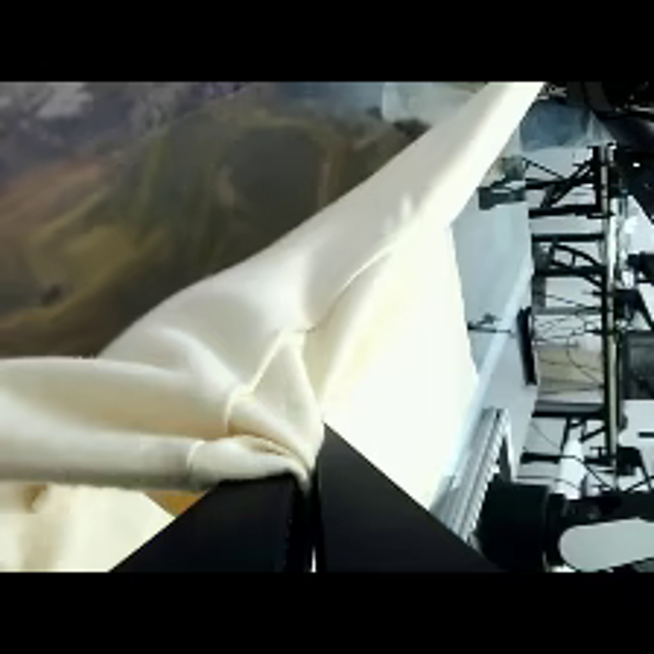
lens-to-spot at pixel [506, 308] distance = 1055 mm
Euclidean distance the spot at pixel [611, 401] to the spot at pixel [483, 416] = 2245 mm
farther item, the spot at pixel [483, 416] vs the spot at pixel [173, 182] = The spot at pixel [483, 416]
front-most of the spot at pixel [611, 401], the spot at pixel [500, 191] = The spot at pixel [500, 191]
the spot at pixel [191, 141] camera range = 352 mm
